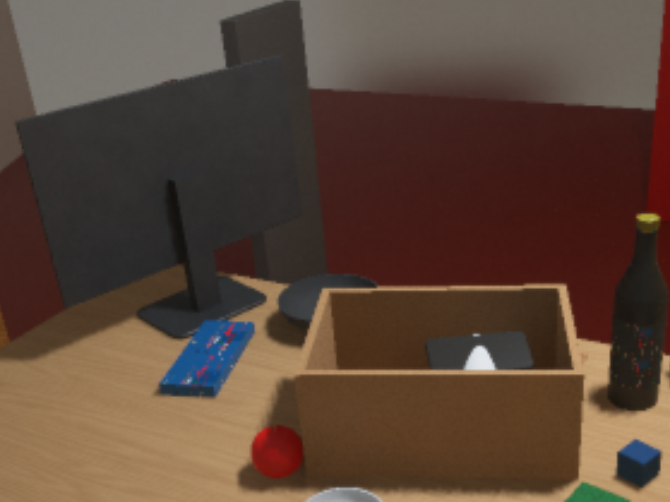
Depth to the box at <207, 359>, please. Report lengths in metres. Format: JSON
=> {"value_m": 1.52}
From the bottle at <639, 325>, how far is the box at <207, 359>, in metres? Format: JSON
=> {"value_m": 0.72}
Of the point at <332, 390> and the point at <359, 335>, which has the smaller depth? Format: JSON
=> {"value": "point at <332, 390>"}
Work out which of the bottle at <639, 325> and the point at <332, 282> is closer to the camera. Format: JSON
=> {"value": "bottle at <639, 325>"}
